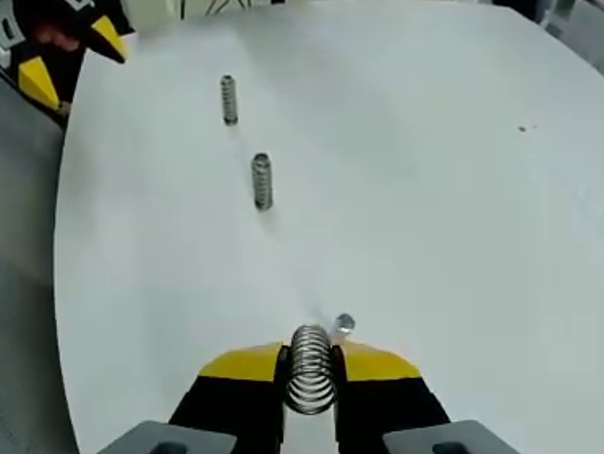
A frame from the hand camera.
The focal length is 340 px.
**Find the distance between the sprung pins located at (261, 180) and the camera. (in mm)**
274

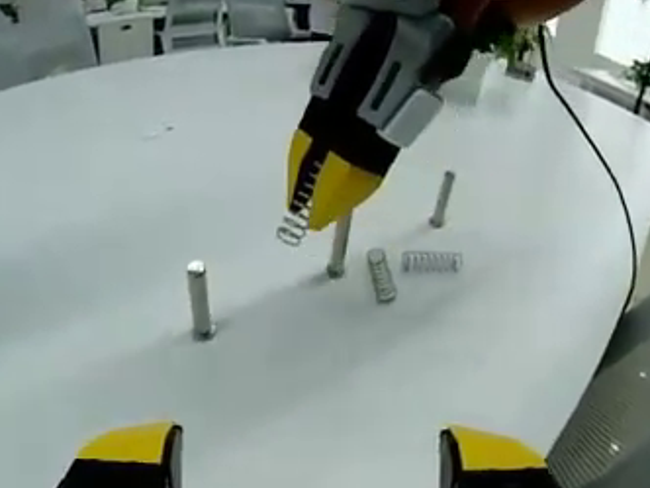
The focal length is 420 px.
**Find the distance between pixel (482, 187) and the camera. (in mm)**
510

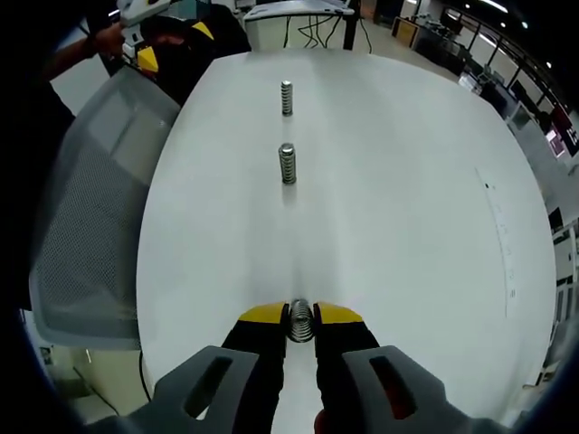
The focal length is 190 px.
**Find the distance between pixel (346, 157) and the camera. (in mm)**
233

